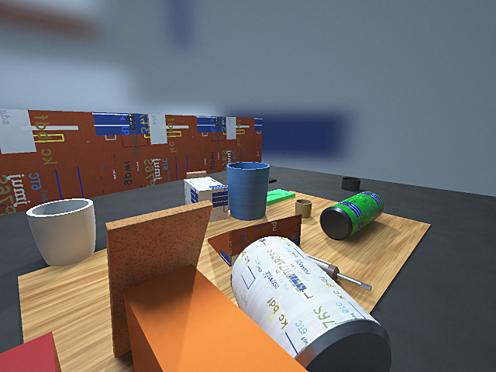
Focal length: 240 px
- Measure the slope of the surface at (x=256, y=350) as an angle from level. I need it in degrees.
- 0°.
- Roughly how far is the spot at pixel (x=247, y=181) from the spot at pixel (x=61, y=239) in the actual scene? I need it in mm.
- 268 mm.
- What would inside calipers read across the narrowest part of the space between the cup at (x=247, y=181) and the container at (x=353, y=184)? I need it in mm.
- 290 mm.
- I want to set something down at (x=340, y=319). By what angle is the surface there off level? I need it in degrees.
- 3°.
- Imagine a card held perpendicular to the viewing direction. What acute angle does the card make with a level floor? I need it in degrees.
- 75°.
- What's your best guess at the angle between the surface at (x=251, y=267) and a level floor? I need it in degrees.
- 44°.
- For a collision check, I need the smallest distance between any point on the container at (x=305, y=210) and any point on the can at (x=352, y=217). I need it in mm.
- 48 mm.
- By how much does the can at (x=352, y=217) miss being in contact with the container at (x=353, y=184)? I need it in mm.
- 193 mm.
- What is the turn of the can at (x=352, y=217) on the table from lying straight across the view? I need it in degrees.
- 43°.
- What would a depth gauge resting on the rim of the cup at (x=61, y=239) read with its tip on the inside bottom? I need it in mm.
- 67 mm.
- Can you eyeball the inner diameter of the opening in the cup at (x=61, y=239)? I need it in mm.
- 58 mm.
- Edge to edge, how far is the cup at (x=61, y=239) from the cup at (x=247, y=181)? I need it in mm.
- 212 mm.
